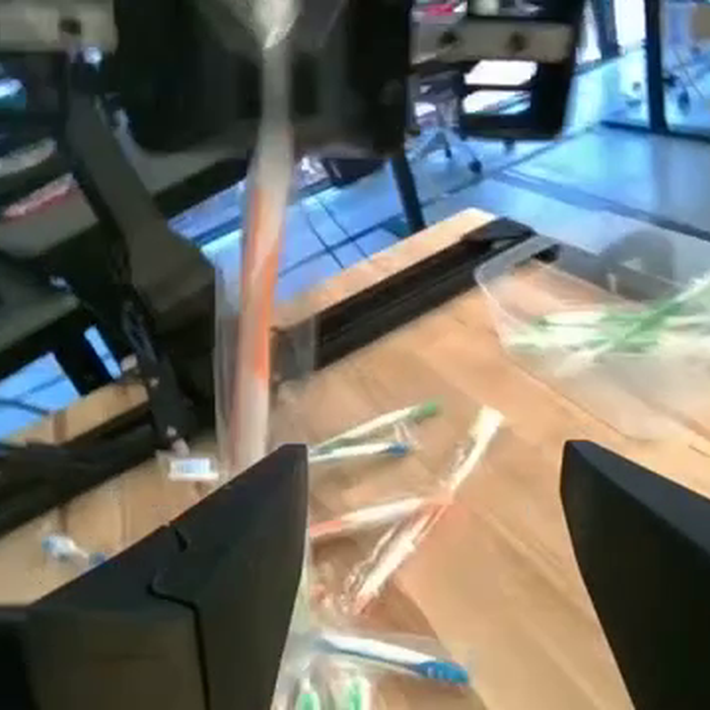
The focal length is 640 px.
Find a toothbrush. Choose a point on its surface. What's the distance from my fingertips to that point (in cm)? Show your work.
Where the fingertips would meet: at (446, 462), depth: about 10.9 cm
Toothbrush: at (340, 643), depth: about 35.7 cm
Forward = object depth - fingertip depth = 35.7 - 10.9 = 24.8 cm
Right of the fingertips: about -3.6 cm
Down from the fingertips: about 14.5 cm
Straight-line distance = sqrt(forward^2 + right^2 + down^2) = sqrt(24.8^2 + (-3.6)^2 + 14.5^2) = 29.0 cm
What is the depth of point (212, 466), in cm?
50.3
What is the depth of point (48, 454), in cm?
56.9
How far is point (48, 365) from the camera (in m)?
0.857
